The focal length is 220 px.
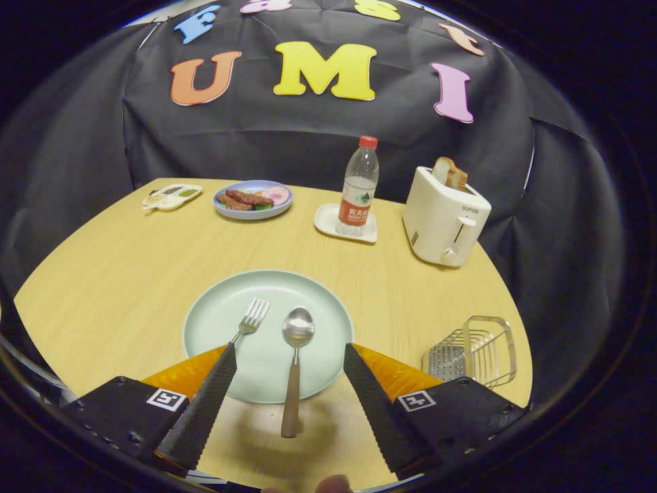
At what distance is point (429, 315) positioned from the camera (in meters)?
0.307

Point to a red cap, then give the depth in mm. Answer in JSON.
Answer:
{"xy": [368, 142], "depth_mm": 333}

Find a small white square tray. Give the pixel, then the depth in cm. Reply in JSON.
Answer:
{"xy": [329, 222], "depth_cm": 50.0}

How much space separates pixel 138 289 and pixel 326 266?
1.087 ft

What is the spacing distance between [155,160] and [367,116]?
2.909 feet

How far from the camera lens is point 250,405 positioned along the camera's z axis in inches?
6.16

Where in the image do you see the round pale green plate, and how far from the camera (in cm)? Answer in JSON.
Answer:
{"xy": [221, 321], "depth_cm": 23.7}

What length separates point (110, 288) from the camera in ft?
0.768

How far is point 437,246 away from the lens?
39.5 cm

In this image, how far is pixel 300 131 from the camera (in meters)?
0.645

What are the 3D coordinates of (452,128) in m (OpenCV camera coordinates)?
(0.472, -0.480, 0.581)

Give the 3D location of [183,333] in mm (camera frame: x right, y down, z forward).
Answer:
(-154, 110, 185)

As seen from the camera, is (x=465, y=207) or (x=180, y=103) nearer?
(x=465, y=207)

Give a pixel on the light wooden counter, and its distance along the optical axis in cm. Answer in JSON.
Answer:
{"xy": [124, 274], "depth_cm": 26.9}

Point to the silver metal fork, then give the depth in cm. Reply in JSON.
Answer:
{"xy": [250, 319], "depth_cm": 25.1}

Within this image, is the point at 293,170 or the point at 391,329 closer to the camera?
the point at 391,329

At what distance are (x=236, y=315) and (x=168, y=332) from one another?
0.104 meters

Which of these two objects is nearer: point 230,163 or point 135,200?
point 135,200

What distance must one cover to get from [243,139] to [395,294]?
2.409ft

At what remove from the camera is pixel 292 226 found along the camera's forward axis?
0.477 meters

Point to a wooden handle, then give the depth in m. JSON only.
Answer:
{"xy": [291, 402], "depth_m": 0.161}

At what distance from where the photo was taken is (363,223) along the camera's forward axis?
17.66 inches

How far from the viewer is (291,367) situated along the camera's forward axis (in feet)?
0.679
